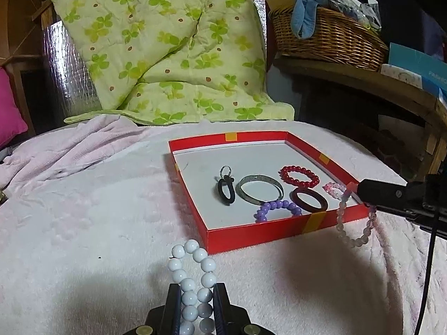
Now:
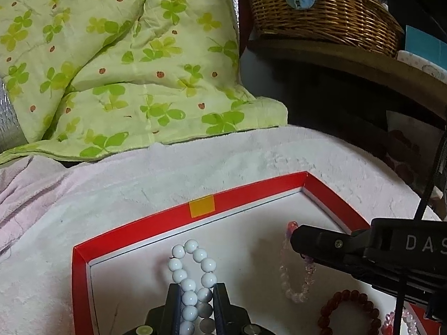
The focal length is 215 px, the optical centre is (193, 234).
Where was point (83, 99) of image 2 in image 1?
[152, 89]
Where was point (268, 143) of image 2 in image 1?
[275, 126]
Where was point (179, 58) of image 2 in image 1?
[221, 69]
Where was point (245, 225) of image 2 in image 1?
[251, 147]
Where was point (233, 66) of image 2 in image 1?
[259, 78]
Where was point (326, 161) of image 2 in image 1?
[311, 137]
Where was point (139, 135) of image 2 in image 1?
[193, 114]
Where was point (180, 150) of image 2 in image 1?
[219, 124]
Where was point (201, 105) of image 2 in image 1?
[235, 103]
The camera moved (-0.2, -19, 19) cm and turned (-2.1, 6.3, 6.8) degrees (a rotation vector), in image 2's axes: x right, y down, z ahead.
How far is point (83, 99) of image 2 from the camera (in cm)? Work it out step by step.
Same point in image 1: (152, 89)
Lens distortion: too large to triangulate
Estimated depth: about 44.4 cm
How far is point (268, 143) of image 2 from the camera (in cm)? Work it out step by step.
Same point in image 1: (275, 126)
Lens distortion: too large to triangulate
Estimated depth: about 36.4 cm
